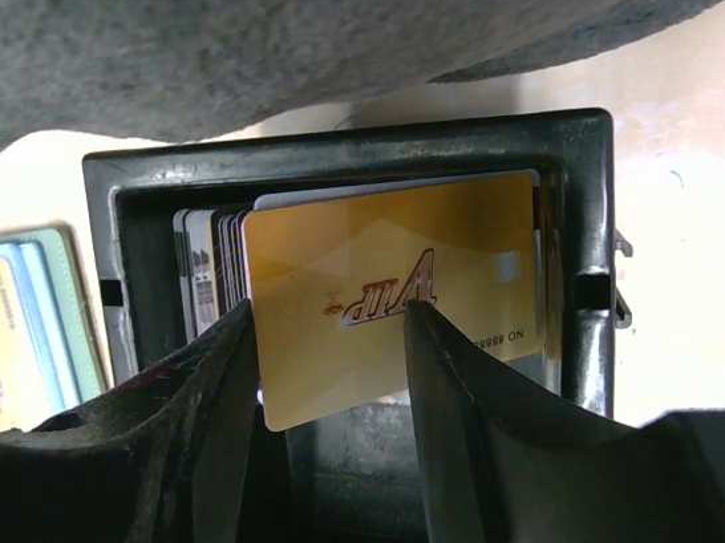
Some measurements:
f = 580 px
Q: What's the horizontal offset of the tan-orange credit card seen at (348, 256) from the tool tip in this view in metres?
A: right by 0.003 m
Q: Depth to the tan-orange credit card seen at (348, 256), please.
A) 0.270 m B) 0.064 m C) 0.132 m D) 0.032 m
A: C)
